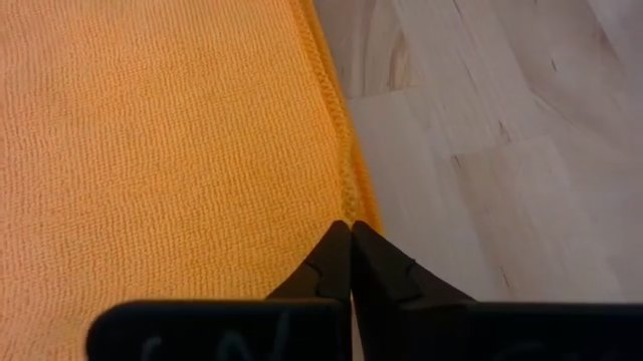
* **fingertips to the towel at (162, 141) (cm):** 8.5
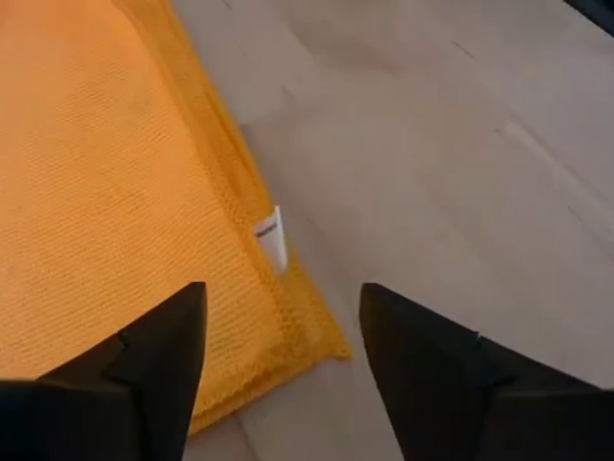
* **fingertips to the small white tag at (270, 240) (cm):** 3.8
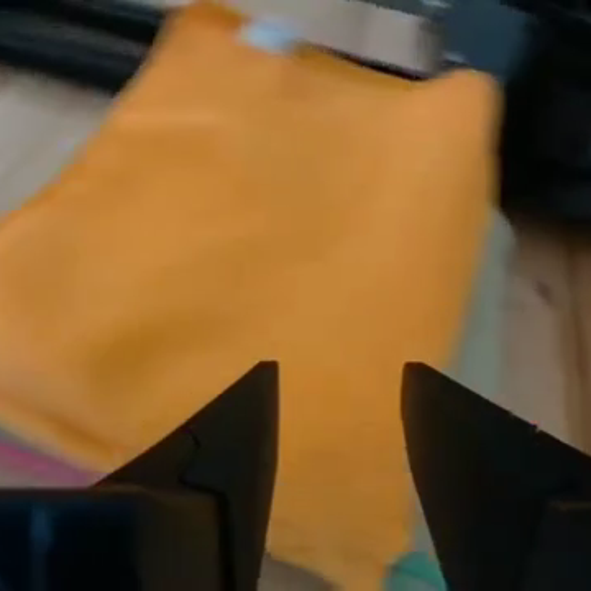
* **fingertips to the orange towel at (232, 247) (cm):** 9.3
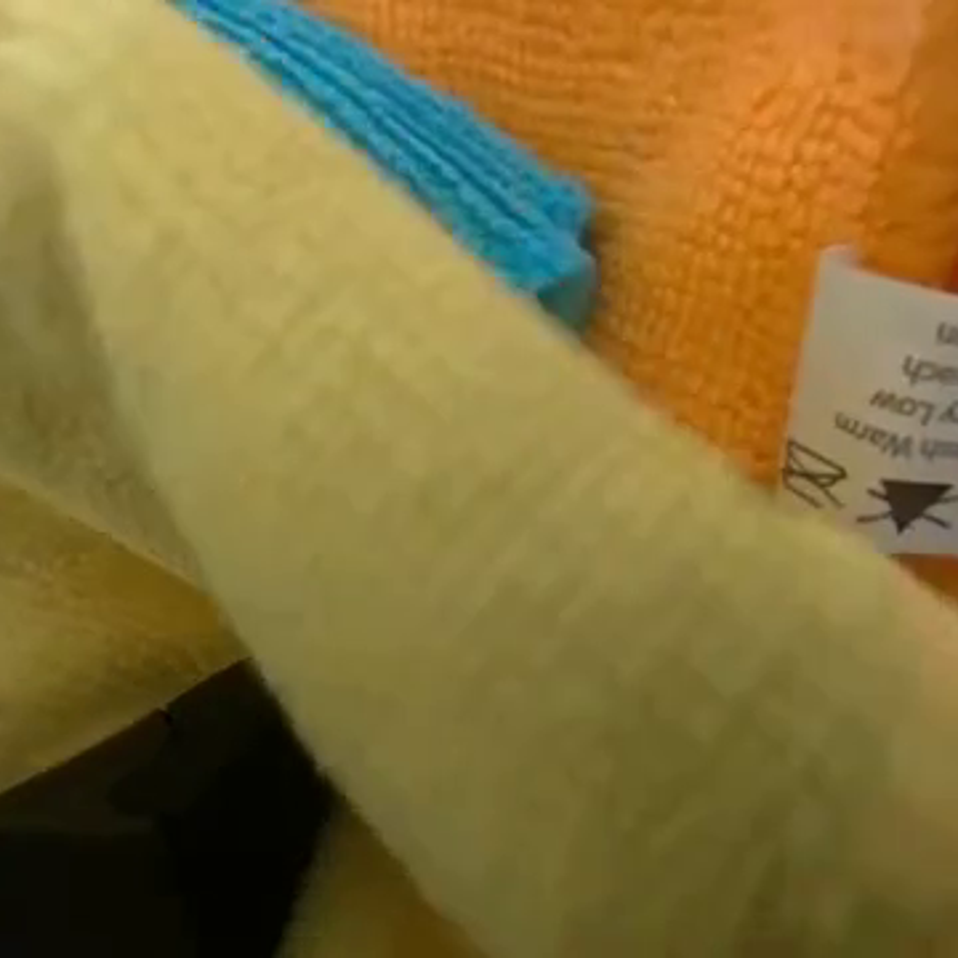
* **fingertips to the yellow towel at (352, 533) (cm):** 5.5
